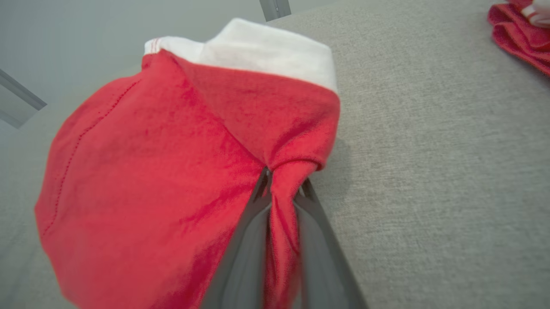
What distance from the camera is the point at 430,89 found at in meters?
0.141

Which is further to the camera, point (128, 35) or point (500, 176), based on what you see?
point (128, 35)

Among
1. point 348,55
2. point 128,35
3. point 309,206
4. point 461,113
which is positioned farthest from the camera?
point 128,35

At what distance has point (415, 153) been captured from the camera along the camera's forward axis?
119 millimetres

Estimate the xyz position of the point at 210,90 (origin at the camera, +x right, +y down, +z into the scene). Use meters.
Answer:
(-0.029, -0.028, 0.094)

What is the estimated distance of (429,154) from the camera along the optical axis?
0.383 ft

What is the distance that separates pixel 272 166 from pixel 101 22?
83.0 cm

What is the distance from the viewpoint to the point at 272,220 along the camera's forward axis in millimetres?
77

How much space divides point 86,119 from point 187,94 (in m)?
0.065

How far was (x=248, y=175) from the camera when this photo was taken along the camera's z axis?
0.106 meters

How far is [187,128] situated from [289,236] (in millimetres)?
78

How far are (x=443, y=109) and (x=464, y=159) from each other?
37mm

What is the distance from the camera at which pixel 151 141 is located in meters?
0.113

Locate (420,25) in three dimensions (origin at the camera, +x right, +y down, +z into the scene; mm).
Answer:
(132, -116, 187)

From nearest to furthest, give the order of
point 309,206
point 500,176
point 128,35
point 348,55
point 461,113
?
point 309,206, point 500,176, point 461,113, point 348,55, point 128,35

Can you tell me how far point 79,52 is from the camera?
0.676m

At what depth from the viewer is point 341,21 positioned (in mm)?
234

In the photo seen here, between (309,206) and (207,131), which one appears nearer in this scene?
(309,206)

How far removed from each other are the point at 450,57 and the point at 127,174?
0.749ft

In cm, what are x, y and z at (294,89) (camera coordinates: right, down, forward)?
(0.8, -2.5, 8.4)

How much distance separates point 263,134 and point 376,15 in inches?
8.66

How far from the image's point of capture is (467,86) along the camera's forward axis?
0.134 meters

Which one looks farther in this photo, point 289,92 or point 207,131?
point 207,131
